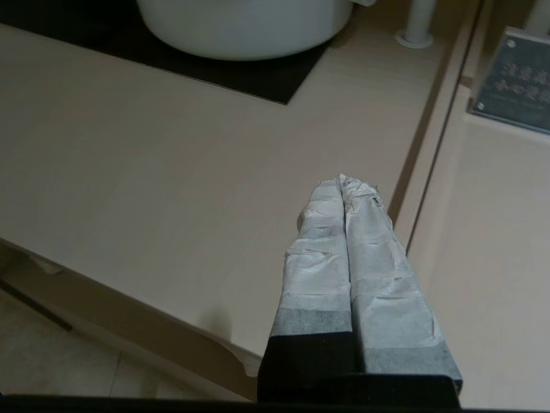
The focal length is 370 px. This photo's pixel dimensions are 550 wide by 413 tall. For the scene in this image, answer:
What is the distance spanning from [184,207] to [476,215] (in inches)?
10.79

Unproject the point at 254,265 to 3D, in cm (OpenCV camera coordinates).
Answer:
(-1.6, 5.0, 31.2)

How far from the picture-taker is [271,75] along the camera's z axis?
0.466m

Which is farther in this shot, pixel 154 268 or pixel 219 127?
pixel 219 127

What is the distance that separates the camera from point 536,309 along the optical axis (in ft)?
0.898

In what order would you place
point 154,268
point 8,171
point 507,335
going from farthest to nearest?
point 8,171 → point 154,268 → point 507,335

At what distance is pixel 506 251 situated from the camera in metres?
0.306

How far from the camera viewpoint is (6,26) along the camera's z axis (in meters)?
0.566

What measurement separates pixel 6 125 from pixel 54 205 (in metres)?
0.147

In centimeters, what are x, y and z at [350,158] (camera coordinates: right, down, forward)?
(7.9, -4.9, 37.5)

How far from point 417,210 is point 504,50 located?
0.615ft

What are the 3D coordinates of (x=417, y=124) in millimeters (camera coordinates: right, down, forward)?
(161, -92, 398)

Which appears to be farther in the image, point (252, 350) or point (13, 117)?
point (13, 117)

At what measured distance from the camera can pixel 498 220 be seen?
0.324 meters

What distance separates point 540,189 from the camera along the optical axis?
0.342m

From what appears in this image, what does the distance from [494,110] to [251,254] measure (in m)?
0.314

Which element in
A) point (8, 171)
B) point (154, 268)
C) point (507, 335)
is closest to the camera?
point (507, 335)

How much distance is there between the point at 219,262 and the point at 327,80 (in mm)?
271

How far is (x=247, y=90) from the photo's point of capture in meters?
0.449

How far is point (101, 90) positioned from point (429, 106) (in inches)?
15.38

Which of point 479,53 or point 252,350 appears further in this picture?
point 479,53

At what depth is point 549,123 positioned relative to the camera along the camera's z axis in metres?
0.370

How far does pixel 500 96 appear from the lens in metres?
0.377
